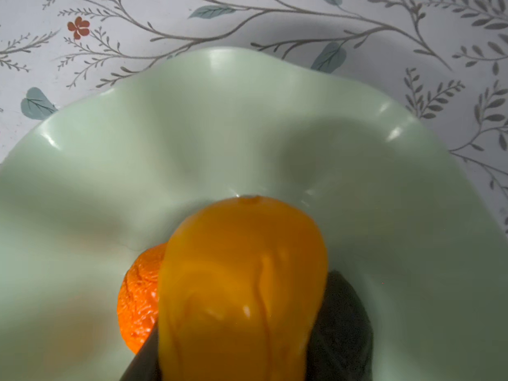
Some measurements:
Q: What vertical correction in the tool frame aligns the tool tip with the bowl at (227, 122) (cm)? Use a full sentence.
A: The TCP, moving up or down in the tool frame to center on the bowl at (227, 122), needs to go 5 centimetres up.
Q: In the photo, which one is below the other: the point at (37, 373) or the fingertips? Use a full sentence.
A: In the photo, the point at (37, 373) is below the fingertips.
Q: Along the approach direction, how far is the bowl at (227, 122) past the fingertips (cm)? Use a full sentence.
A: For the fingertips to be even with the bowl at (227, 122), the arm must advance 5 centimetres.
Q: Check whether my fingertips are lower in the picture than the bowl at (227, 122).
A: Yes.
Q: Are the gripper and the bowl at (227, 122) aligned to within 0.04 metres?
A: No
